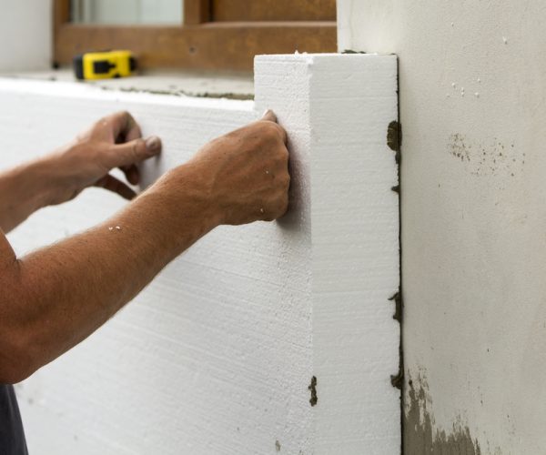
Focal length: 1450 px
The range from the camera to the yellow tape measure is 5.7ft.
